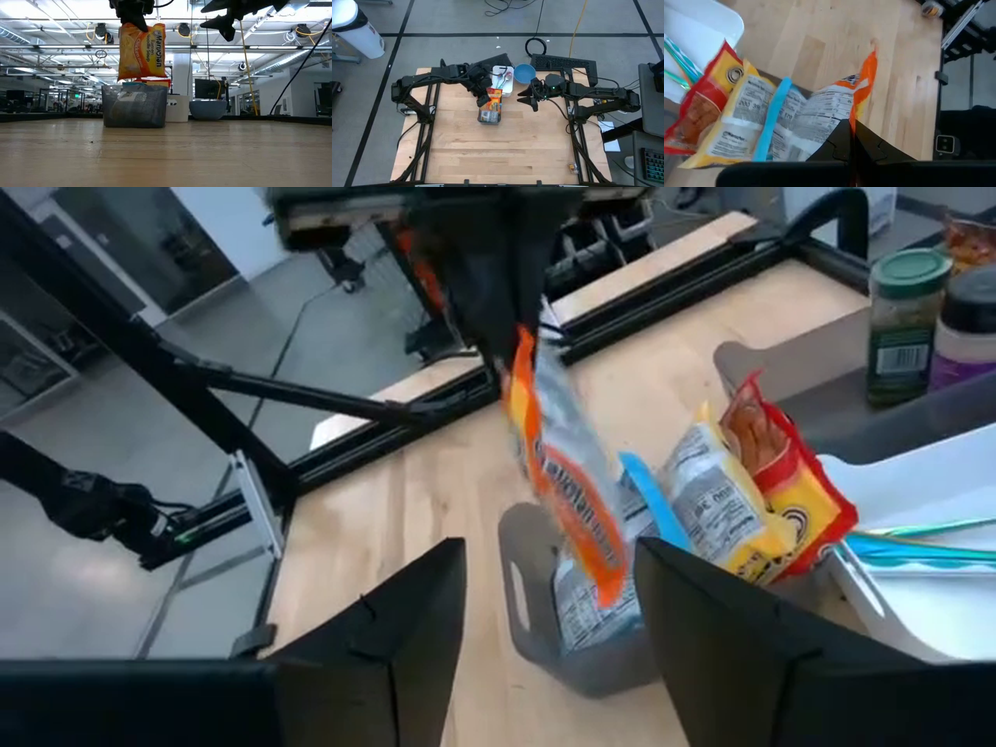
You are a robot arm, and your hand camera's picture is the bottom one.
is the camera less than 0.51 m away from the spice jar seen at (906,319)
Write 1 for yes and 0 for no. 1
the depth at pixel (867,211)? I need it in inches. roughly 22.5 in
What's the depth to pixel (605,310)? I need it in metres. roughly 0.664 m
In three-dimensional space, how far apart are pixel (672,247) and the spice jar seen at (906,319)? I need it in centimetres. roughly 44.1 cm
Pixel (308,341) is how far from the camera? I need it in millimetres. roughly 3896 mm
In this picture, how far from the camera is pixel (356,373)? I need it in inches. roughly 120.0 in
